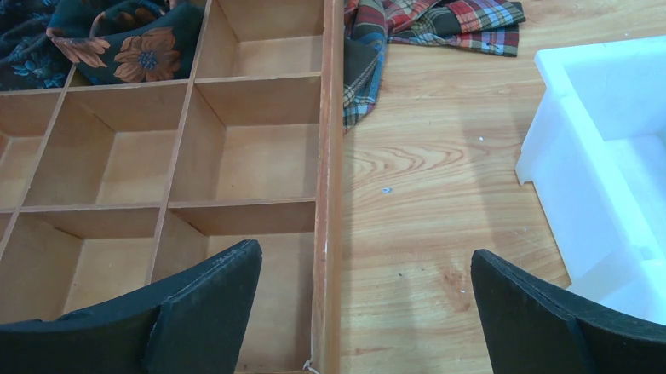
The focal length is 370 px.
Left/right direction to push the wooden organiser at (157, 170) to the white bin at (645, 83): right.
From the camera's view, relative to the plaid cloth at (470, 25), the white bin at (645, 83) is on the right.
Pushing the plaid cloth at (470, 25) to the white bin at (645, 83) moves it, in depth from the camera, closer
